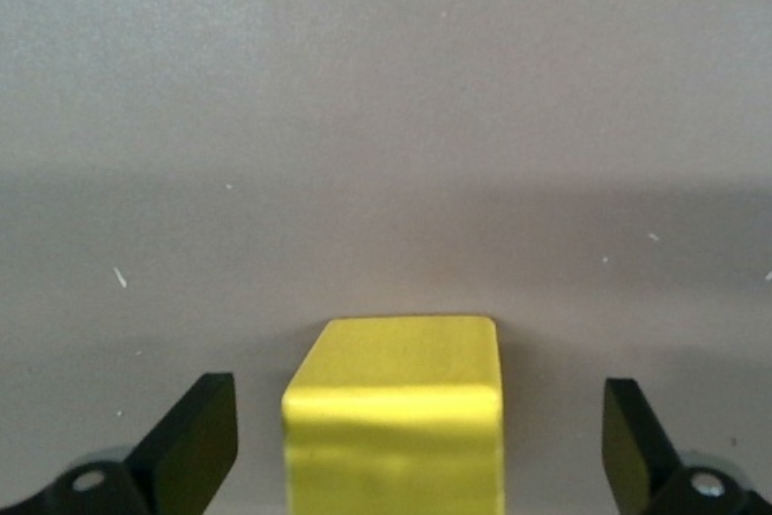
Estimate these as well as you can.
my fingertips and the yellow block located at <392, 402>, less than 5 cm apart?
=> Yep.
